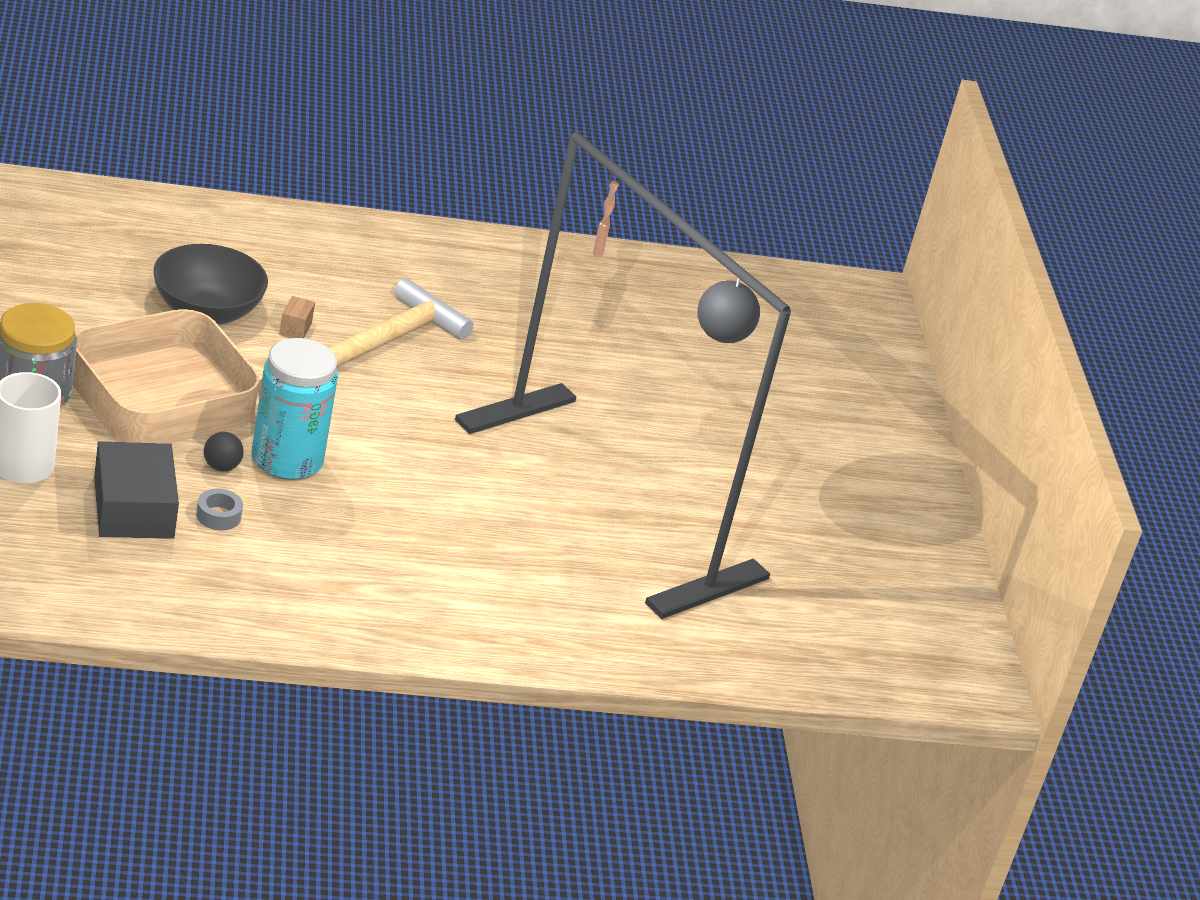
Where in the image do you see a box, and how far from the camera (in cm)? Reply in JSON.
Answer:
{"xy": [136, 490], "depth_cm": 296.1}

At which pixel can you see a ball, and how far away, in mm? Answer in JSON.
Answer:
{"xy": [223, 451], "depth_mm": 3068}

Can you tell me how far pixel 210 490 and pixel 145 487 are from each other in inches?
3.58

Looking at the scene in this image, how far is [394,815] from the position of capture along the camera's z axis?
3812mm

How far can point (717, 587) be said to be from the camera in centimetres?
308.2

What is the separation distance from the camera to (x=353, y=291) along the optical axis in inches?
135.22

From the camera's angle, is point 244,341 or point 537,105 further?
point 537,105

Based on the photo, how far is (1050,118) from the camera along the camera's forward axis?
5840 millimetres

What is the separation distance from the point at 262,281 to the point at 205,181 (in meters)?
1.72

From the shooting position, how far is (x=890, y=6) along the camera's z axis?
612.1cm

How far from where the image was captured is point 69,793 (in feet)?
12.23

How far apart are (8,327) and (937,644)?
3.596ft

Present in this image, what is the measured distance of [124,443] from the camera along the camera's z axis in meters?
3.02

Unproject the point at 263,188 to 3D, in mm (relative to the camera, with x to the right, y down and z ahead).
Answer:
(-613, -476, 5030)

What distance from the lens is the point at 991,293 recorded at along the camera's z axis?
334.3 cm

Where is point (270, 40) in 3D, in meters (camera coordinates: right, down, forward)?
(-0.653, -0.811, 5.469)

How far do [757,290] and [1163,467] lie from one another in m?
2.15

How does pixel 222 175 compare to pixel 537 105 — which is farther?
pixel 537 105
